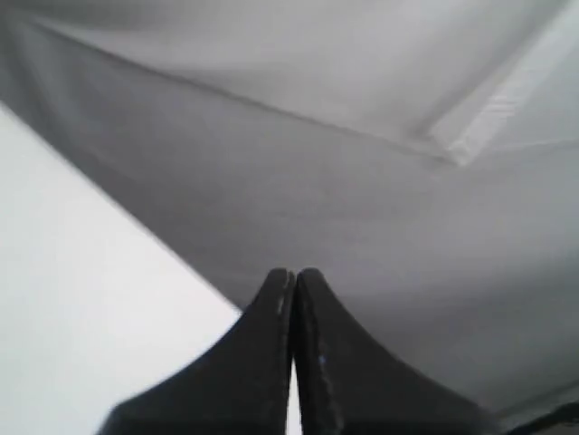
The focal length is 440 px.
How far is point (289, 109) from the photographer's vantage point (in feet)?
2.822

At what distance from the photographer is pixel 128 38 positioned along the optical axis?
0.865 metres

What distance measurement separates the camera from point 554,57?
65.4cm

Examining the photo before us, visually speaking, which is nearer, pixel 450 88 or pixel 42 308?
pixel 42 308

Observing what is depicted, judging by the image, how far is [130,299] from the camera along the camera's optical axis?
523 mm

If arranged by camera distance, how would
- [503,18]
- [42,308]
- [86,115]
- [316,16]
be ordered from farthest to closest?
[86,115], [316,16], [503,18], [42,308]

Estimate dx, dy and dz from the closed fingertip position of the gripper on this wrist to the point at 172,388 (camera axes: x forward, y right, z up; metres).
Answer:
(-0.058, -0.018, 0.008)

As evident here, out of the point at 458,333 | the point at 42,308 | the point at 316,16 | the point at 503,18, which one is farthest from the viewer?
the point at 458,333

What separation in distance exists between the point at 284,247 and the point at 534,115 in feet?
1.705

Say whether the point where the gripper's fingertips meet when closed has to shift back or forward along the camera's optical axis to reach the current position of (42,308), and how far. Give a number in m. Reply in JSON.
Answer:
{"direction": "forward", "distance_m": 0.348}

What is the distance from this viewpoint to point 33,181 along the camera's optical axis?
22.20 inches

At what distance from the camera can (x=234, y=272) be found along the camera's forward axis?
3.263 feet

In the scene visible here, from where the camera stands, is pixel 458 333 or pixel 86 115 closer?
pixel 458 333

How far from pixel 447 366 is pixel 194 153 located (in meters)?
0.684

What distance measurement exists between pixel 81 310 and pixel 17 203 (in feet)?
0.519

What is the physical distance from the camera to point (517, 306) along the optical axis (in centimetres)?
79.8

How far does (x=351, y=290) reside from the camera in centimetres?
91.5

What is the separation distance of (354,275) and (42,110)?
0.720 m

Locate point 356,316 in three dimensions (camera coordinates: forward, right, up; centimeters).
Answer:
(93.2, 14.2, -24.4)

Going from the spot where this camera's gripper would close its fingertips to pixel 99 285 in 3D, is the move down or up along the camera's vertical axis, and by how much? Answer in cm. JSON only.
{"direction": "down", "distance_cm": 6.5}

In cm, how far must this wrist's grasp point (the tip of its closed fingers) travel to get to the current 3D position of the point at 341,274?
81.0

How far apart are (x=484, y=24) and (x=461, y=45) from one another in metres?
0.041

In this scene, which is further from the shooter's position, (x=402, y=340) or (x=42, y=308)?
(x=402, y=340)

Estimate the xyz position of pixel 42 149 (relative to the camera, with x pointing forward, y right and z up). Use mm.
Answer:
(603, -329, 68)

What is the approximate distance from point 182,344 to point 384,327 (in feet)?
1.696

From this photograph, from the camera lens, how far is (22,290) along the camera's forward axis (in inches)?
18.52

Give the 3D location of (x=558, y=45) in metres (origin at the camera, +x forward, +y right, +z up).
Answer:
(0.645, 0.387, 0.221)
